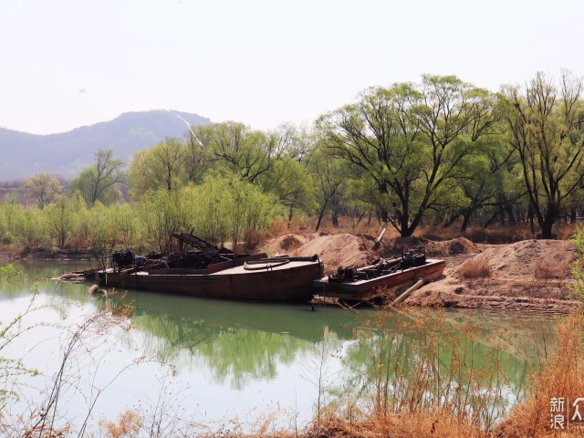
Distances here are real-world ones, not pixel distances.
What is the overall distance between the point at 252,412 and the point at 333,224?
49118mm

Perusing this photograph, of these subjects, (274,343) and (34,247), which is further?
(34,247)

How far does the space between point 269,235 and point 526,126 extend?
59.0 ft

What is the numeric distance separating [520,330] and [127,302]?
1613cm

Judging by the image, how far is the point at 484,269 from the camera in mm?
21285

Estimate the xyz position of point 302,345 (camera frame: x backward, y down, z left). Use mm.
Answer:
(-15067, 3686, -307)

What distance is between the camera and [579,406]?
20.0ft

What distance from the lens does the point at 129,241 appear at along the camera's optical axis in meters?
36.9

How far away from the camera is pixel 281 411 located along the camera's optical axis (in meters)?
8.77

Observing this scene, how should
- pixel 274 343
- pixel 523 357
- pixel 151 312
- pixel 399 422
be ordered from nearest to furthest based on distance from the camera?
pixel 399 422, pixel 523 357, pixel 274 343, pixel 151 312

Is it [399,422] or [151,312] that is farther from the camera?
[151,312]

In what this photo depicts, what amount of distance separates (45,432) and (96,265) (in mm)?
32005

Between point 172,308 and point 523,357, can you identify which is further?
point 172,308

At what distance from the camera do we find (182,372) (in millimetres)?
12405

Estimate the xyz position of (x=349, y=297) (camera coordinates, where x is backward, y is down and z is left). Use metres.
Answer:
(-18.70, 2.86, -2.10)

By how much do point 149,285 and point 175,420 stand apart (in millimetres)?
17254

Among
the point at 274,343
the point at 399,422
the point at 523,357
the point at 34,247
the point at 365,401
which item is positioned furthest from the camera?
the point at 34,247

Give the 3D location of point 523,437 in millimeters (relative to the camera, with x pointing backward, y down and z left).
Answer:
(-5871, 2504, -2651)

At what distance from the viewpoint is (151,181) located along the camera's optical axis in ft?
171

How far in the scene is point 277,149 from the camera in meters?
52.4

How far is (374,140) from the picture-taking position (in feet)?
114

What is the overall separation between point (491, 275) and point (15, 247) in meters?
40.9

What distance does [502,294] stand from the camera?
1935cm
